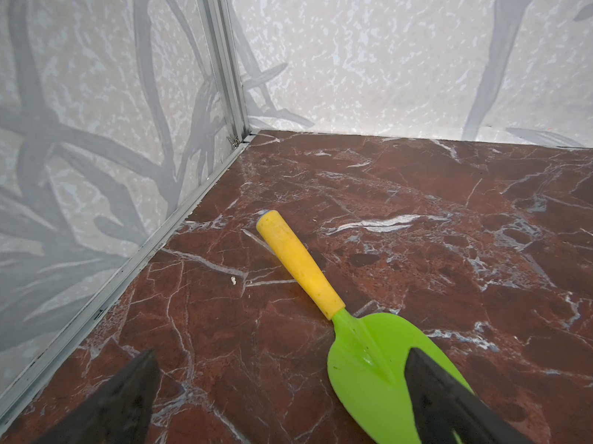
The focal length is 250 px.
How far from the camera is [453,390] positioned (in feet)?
0.241

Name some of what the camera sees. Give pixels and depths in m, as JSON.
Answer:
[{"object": "single green shovel", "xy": [370, 361], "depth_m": 0.173}]

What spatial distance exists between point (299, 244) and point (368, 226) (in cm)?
8.8

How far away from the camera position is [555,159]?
32.4cm

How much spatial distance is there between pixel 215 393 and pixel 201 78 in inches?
16.14

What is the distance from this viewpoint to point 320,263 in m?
0.236

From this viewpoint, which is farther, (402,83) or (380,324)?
(402,83)

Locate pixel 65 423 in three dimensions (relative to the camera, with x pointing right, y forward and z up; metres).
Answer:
(-0.058, 0.059, -0.047)

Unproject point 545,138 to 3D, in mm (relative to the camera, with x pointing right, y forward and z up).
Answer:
(348, 372, 110)

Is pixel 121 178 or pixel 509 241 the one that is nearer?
pixel 509 241

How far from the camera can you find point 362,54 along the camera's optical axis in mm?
373

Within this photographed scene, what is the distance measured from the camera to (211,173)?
0.454 meters

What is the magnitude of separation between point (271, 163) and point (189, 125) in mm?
150

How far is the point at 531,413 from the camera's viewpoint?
0.504ft

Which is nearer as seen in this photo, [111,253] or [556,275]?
[556,275]

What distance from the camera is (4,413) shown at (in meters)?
0.185

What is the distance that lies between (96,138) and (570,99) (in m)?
0.579

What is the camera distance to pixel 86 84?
0.806ft
